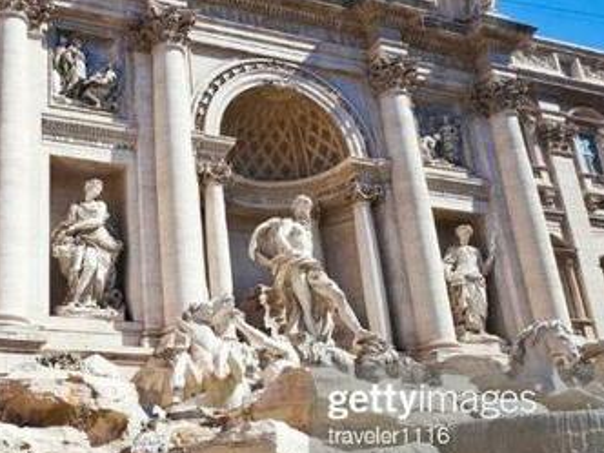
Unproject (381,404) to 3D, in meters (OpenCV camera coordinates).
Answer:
(1.03, 2.45, 10.77)

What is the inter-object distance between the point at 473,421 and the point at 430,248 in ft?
29.3

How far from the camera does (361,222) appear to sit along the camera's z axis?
1933cm

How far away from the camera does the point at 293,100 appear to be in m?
20.1

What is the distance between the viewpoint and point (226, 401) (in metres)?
12.0

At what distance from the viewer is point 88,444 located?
9.43 metres

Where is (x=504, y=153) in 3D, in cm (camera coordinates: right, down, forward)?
(533, -196, 2217)

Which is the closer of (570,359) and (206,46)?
(570,359)

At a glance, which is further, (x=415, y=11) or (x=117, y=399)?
(x=415, y=11)

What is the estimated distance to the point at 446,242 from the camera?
21583mm

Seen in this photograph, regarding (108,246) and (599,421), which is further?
(108,246)

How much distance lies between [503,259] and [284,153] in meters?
6.29

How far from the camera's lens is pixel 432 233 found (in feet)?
63.4

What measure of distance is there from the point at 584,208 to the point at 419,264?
806 cm

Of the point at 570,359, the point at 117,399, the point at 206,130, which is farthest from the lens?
the point at 206,130

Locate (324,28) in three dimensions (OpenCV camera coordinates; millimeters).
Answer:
(506, -5298, 20939)

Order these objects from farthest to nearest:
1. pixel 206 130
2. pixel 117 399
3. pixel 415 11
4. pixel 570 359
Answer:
pixel 415 11 > pixel 206 130 > pixel 570 359 > pixel 117 399

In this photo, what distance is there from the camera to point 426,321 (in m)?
18.5

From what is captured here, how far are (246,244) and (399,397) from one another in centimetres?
897

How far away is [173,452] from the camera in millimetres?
8684

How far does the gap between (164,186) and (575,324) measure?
12.5 metres

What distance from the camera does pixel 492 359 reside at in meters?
17.2

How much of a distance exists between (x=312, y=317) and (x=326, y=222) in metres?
5.71
